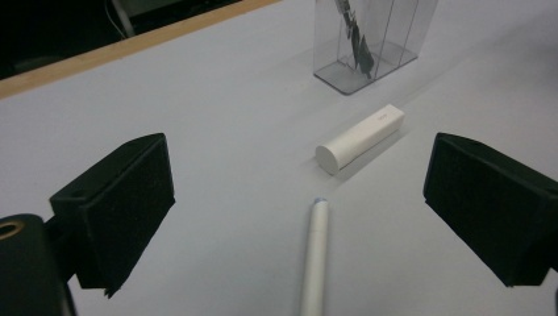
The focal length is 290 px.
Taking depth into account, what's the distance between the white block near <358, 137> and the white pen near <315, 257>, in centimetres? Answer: 10.7 cm
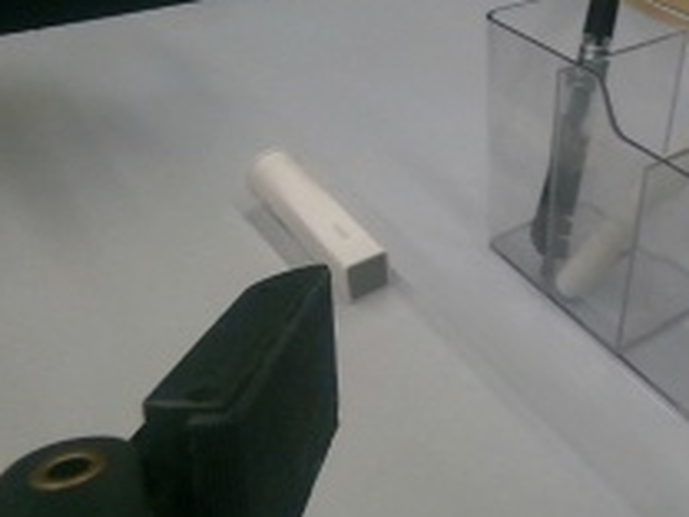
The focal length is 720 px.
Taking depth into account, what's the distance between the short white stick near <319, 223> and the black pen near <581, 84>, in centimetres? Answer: 12.5 cm
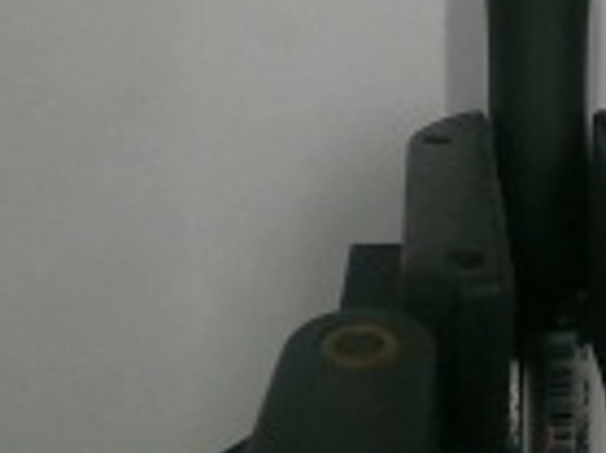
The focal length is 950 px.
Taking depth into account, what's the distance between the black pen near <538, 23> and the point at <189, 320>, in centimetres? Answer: 5.4 cm
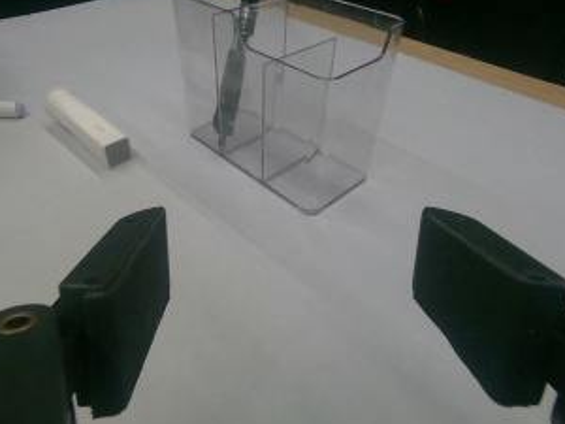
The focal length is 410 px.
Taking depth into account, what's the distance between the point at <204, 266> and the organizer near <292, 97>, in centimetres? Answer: 9.8 cm
